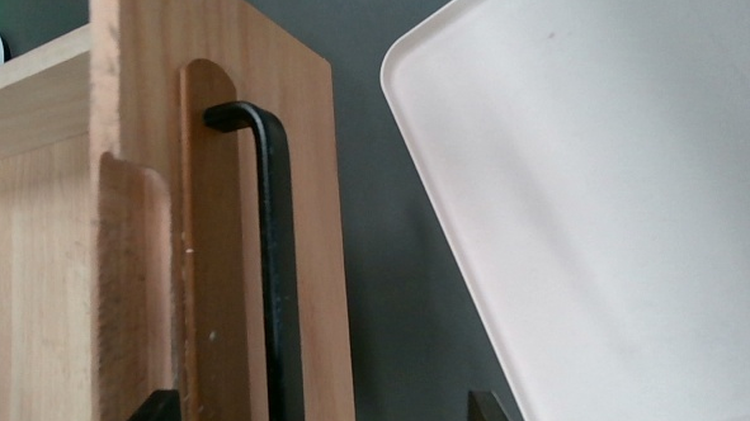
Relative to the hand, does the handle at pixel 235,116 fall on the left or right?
Compared with the jaws, the handle at pixel 235,116 is off to the left.
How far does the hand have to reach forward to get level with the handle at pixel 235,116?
The approach depth from the fingertips to the handle at pixel 235,116 is about 3 cm.
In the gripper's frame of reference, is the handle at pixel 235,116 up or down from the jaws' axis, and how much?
The TCP, moving up or down in the tool frame to center on the handle at pixel 235,116, needs to go 9 cm up.
